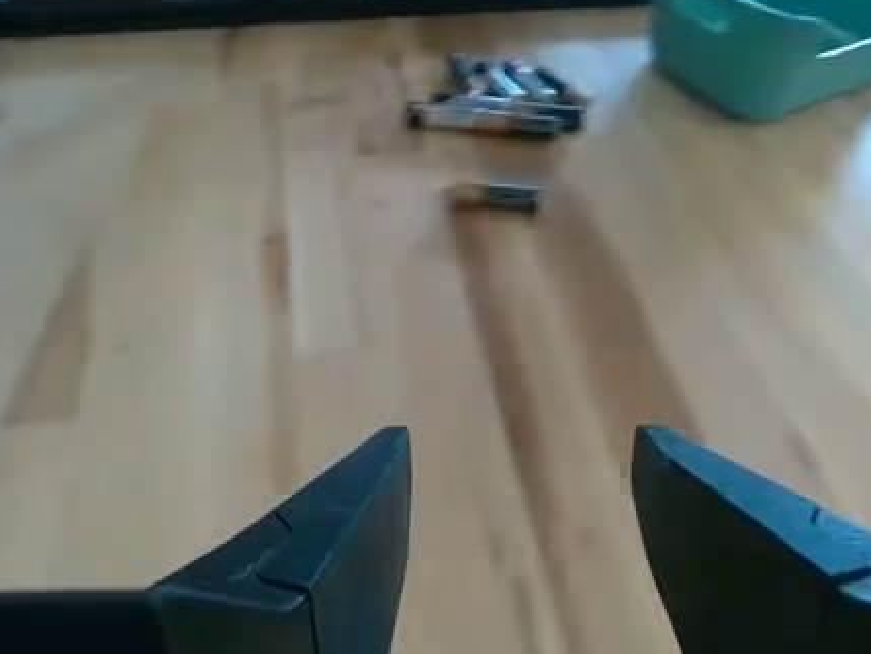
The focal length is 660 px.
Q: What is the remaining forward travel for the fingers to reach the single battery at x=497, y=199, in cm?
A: 28.8 cm ahead.
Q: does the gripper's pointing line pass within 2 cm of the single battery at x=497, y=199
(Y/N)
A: Y
